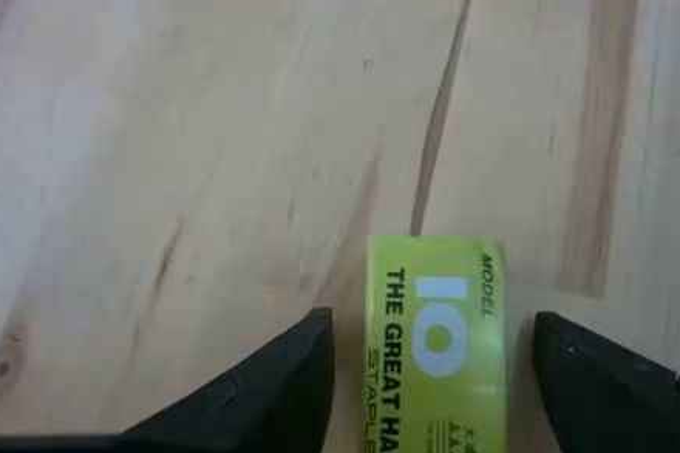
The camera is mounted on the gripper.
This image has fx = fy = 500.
Operator: Give the lateral move that would center the gripper on the small yellow-green staple box located at (x=433, y=373). Give it in centimeters.
Robot: Close to 0.2 centimetres left.
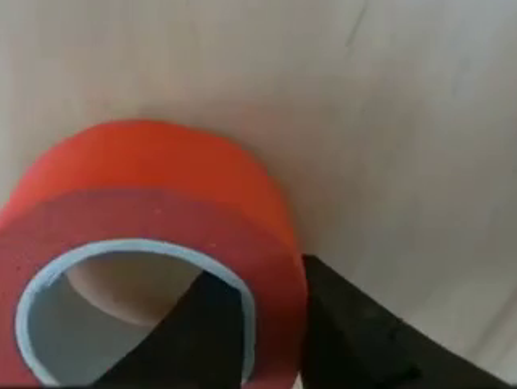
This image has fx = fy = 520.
Operator: Give the lateral move that would center the gripper on the red-orange tape roll located at (x=131, y=267). Give it in centimeters.
Robot: Close to 2.8 centimetres left.
